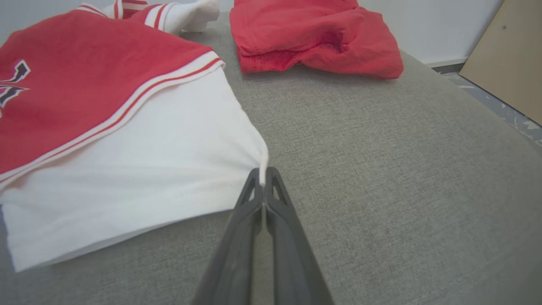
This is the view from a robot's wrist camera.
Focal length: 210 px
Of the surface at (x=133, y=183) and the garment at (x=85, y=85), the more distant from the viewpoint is the garment at (x=85, y=85).
